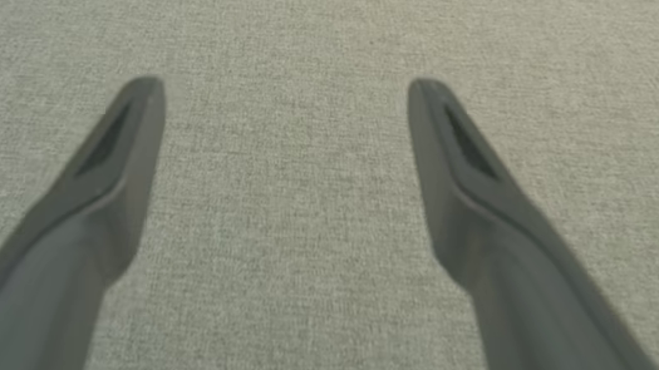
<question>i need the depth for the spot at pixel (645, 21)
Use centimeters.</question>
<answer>31.8 cm</answer>
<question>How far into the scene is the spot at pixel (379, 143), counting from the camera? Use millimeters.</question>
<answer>235 mm</answer>
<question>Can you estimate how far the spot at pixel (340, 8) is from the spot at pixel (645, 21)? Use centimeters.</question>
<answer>15.8 cm</answer>
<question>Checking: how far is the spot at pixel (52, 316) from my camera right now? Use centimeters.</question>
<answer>7.1 cm</answer>
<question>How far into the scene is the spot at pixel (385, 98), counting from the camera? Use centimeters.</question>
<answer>25.2 cm</answer>
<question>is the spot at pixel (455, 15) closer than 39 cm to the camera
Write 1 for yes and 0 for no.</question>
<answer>1</answer>
